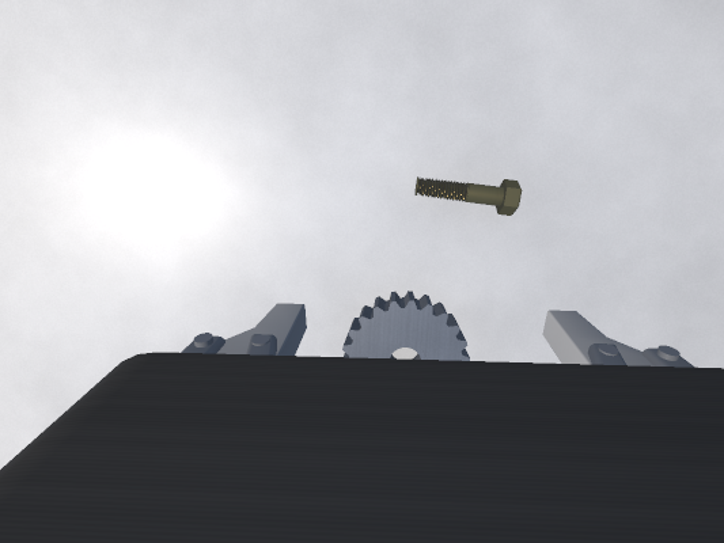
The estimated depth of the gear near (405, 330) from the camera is 5.8in.
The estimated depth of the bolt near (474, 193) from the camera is 5.6in.
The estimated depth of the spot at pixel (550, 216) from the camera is 5.9in.
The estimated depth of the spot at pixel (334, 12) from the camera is 5.6in.
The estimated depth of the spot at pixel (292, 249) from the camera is 6.4in.
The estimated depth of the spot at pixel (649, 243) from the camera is 5.8in.
